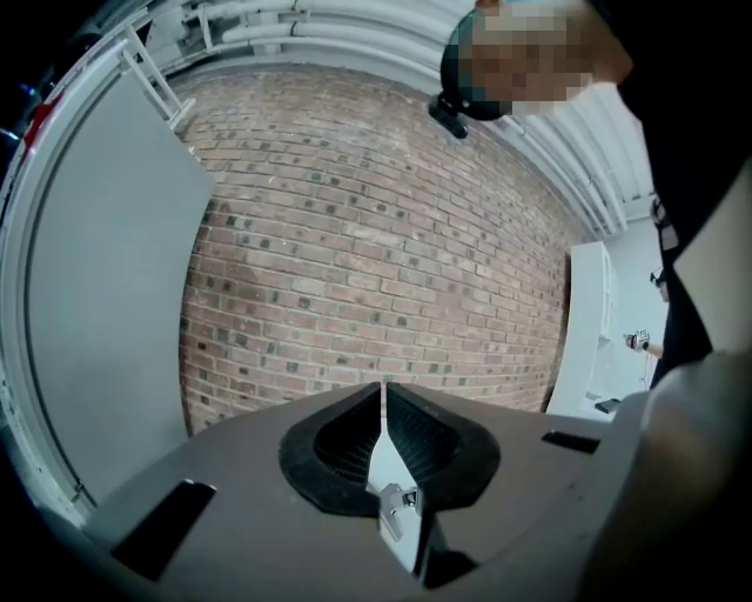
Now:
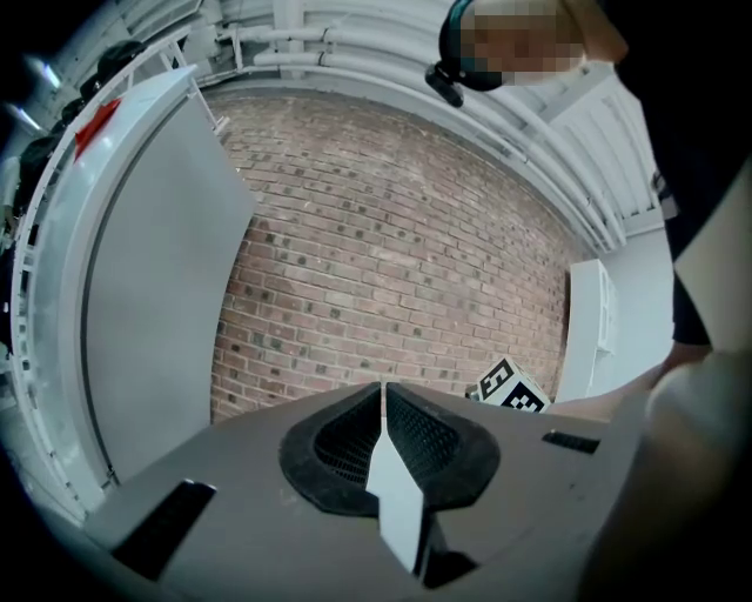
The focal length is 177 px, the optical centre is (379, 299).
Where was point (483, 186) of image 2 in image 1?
[477, 157]
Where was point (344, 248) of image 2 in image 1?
[314, 226]
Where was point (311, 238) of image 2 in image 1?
[276, 217]
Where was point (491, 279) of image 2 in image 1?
[487, 259]
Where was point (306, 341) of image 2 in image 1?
[273, 336]
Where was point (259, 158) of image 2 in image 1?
[223, 136]
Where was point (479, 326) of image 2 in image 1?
[474, 313]
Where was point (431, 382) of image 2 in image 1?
[420, 378]
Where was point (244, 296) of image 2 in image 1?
[206, 289]
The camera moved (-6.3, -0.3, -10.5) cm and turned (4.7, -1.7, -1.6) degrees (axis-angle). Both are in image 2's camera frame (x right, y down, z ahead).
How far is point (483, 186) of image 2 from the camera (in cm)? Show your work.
In image 1: (477, 157)
Lens distortion: too large to triangulate
Estimated depth ≈ 90.8 cm
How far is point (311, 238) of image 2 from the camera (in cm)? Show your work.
In image 1: (276, 217)
Lens distortion: too large to triangulate
Estimated depth ≈ 67.5 cm
